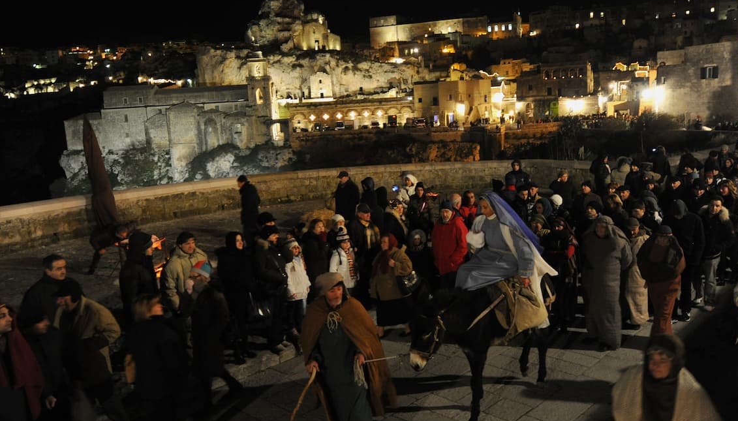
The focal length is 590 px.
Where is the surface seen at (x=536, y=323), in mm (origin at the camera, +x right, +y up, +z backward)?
(1333, -901, -4694)

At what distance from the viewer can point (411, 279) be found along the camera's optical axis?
5.93 meters

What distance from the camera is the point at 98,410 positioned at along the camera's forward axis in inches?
191

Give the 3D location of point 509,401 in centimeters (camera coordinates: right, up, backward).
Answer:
(113, -154, -474)

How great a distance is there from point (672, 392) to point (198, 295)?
3.59 meters

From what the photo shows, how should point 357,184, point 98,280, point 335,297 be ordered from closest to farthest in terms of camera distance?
point 335,297
point 98,280
point 357,184

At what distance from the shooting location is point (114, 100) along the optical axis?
59401mm

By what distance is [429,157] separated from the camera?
47.7 meters

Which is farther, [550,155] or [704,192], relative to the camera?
[550,155]

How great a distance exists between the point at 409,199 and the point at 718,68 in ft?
89.6

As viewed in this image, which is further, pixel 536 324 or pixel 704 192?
pixel 704 192

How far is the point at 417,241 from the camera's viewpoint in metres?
6.55

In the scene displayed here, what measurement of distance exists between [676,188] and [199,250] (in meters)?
6.50

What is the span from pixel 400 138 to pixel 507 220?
47377mm

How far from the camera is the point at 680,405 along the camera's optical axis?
300cm

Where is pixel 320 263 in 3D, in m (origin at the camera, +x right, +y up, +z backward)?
(-0.53, -0.57, -6.36)

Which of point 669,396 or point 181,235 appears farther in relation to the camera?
point 181,235

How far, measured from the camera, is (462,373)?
17.4ft

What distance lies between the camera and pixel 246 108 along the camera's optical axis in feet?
203

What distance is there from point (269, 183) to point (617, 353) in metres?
8.64

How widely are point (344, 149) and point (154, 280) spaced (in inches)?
1914

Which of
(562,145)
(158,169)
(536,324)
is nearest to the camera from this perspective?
(536,324)

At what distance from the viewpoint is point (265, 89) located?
6309cm
